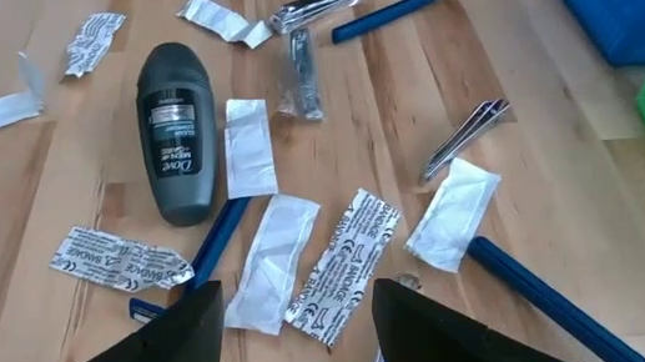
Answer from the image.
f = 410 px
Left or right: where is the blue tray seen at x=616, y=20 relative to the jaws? right
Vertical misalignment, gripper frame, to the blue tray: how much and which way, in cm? up: 8.8 cm
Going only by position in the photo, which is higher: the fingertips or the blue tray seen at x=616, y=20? the blue tray seen at x=616, y=20
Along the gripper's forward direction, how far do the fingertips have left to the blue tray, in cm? around 20.1 cm
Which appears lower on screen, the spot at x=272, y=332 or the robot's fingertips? the spot at x=272, y=332
